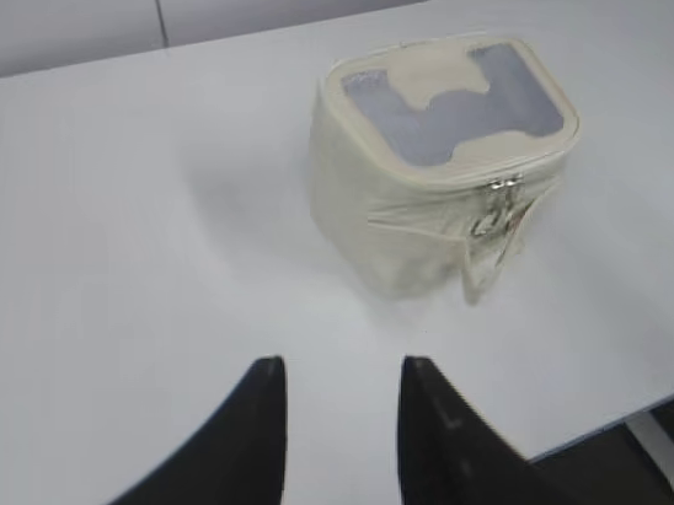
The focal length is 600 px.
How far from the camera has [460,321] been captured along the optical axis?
19.44 inches

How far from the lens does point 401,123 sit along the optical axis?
0.424m

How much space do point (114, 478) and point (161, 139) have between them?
342 millimetres

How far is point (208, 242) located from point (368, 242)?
14.7 cm

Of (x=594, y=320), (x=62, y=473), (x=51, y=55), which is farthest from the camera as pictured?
(x=51, y=55)

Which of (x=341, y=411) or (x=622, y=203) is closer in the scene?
(x=341, y=411)

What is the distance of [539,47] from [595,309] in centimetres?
40.8

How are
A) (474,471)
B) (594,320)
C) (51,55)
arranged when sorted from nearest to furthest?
(474,471), (594,320), (51,55)

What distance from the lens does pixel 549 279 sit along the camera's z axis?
528mm

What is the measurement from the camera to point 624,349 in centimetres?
48.7

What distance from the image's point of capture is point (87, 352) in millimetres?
453

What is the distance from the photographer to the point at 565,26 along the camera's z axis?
2.666ft

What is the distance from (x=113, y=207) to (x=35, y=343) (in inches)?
5.74

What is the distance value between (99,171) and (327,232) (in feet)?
0.764

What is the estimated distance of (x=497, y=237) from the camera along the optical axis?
47.1 cm

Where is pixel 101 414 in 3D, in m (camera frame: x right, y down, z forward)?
(-0.163, 0.112, 0.423)

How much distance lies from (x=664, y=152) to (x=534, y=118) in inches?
11.76

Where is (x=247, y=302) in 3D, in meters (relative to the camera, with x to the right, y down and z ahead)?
(-0.072, 0.041, 0.491)

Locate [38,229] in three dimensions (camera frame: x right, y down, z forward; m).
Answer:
(-0.260, -0.020, 0.526)

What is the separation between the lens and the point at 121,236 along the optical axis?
52.7cm

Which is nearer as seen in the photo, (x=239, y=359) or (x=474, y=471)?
(x=474, y=471)

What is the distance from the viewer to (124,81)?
67.1 cm
